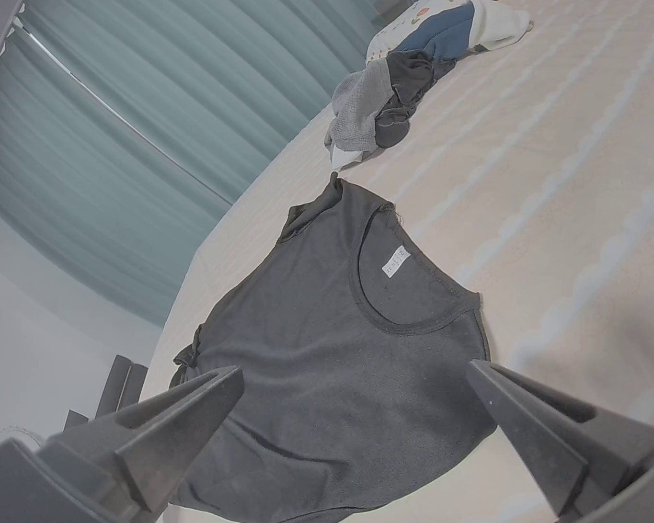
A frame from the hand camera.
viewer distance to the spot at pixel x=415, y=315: 8 in
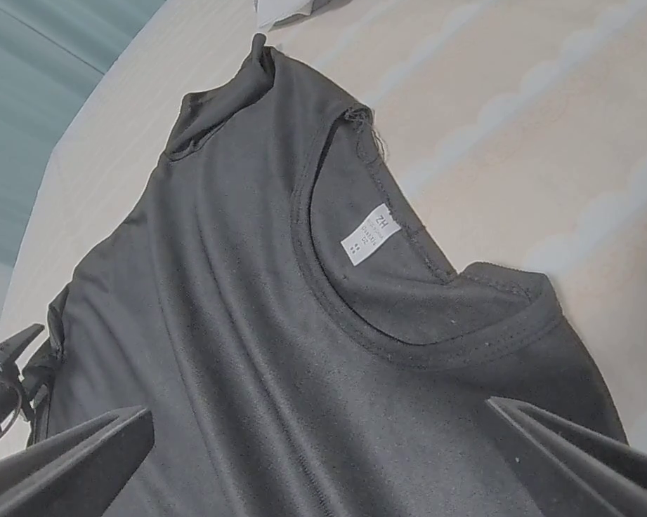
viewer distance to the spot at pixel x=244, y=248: 10 in
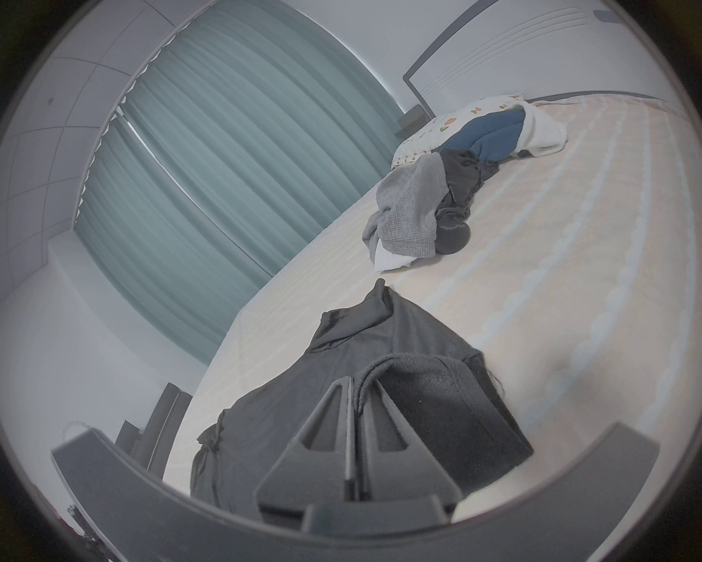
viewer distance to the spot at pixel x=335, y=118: 44 in
